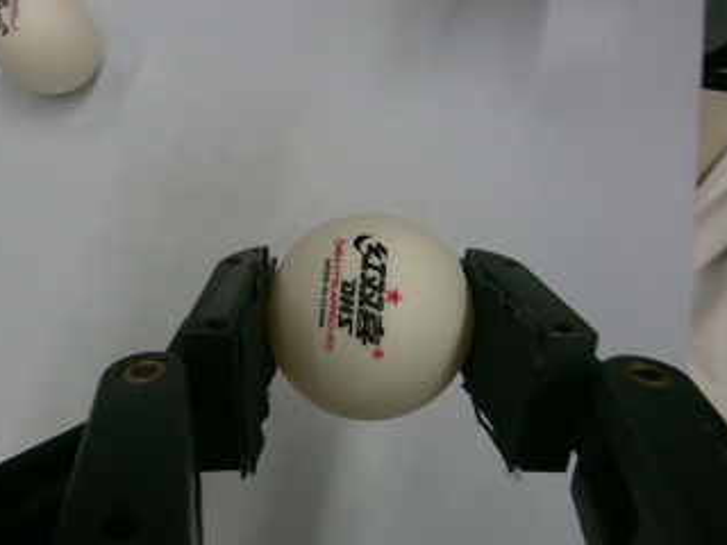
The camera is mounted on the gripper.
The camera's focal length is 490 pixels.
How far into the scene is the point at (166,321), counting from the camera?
17.3 centimetres
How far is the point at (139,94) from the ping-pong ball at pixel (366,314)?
18.0 centimetres
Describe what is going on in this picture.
A dark two-fingered gripper is holding a white ball with black and red printing over a pale surface. Another white ball sits in the upper left corner, partly cut off by the edge of the photo. Some light-coloured material is visible along the right edge.
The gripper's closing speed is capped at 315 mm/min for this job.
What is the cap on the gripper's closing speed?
The gripper's closing speed is capped at 315 mm/min.
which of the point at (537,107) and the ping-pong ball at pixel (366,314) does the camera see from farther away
the point at (537,107)
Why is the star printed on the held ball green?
It's not green; the star is red.
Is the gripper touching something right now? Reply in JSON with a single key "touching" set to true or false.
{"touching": true}
